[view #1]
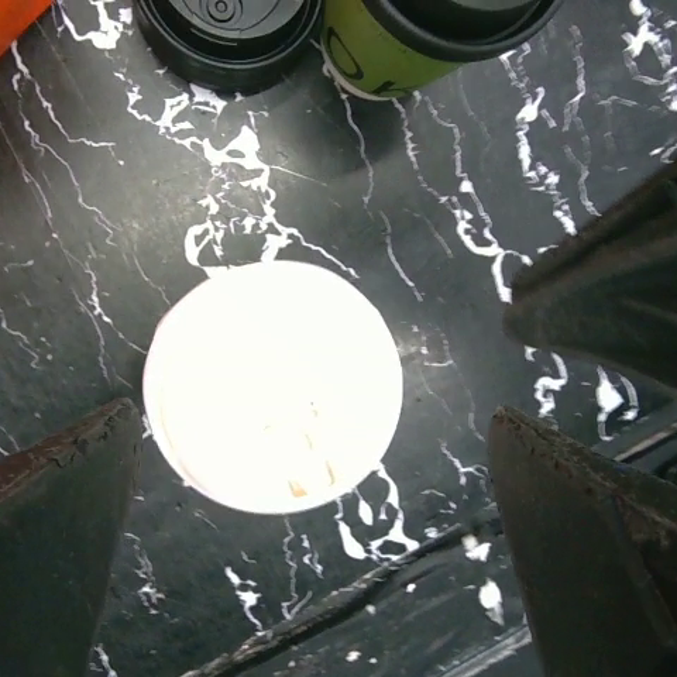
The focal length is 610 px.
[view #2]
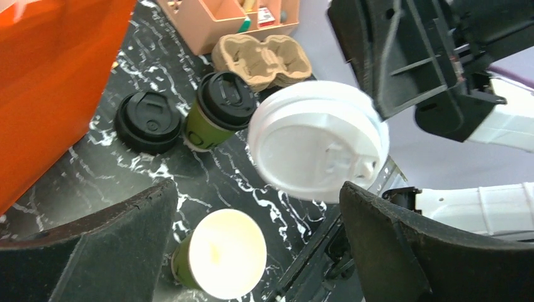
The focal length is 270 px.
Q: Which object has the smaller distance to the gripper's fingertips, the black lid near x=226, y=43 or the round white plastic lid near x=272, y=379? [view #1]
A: The round white plastic lid.
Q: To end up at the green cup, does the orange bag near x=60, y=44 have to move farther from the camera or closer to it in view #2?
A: Farther.
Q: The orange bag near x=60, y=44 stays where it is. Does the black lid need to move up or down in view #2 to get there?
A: Up.
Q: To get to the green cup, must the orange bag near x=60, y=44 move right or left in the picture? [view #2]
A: Right.
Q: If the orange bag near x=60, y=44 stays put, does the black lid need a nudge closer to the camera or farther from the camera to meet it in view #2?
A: Closer.
